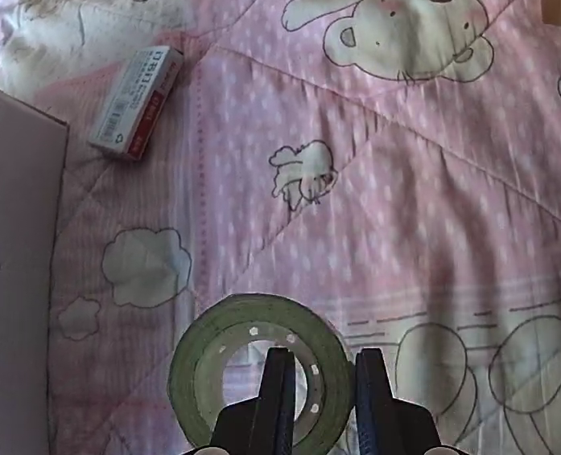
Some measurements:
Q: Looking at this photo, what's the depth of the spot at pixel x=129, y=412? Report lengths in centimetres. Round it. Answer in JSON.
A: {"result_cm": 24}
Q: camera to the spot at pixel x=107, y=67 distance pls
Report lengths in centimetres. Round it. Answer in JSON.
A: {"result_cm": 32}
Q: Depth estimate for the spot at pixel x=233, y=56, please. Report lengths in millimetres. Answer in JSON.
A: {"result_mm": 268}
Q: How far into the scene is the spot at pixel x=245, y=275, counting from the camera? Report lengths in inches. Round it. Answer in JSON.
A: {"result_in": 9}
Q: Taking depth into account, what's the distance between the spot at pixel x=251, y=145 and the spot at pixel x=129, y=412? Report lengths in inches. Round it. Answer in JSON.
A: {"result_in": 6}
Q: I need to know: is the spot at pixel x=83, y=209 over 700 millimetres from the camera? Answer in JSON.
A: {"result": false}
